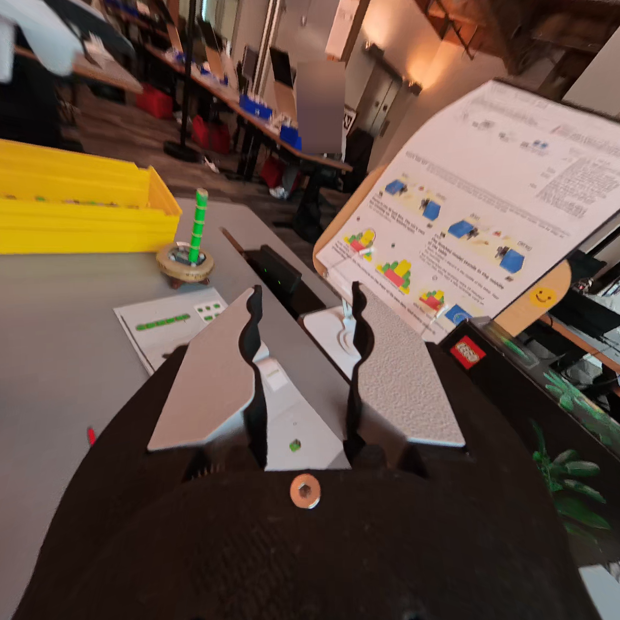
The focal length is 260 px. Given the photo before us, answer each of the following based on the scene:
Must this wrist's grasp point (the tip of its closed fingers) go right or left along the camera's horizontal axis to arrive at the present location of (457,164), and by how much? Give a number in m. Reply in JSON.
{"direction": "right", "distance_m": 0.224}

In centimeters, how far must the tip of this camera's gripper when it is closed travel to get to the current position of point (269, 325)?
38.3

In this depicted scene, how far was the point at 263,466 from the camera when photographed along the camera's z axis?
33.2 centimetres

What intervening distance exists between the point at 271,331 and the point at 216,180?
9.622ft

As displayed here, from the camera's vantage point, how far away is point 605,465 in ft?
0.617

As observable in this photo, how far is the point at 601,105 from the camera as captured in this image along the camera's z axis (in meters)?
2.860

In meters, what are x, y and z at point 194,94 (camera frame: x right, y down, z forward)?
(-1.487, -2.788, 3.360)

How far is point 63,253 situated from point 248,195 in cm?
274.9

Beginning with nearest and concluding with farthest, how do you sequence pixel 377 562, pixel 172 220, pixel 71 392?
pixel 377 562
pixel 71 392
pixel 172 220

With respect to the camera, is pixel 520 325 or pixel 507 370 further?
pixel 520 325

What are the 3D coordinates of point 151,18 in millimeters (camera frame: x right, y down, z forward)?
(-2599, -4797, 4277)

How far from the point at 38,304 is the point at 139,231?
0.201m

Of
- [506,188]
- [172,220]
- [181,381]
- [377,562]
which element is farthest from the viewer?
[172,220]

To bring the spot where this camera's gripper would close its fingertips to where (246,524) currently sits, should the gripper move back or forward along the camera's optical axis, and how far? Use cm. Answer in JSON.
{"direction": "back", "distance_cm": 10.7}

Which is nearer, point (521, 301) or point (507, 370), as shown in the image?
point (507, 370)

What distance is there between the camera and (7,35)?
17.3cm

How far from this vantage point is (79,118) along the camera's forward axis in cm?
265.6

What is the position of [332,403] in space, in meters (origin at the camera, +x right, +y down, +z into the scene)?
(0.039, 0.161, 0.446)

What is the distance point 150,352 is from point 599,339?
5.645ft

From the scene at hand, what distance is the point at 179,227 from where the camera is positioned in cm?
65.8

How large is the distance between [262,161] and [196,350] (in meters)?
4.551

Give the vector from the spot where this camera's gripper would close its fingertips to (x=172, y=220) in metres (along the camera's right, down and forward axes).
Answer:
(-0.272, -0.166, 0.366)

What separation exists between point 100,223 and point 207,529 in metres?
0.567

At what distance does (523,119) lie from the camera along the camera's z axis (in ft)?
1.260

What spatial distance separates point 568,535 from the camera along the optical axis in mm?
206

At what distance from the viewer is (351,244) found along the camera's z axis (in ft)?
1.548

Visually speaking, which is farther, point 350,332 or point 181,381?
point 350,332
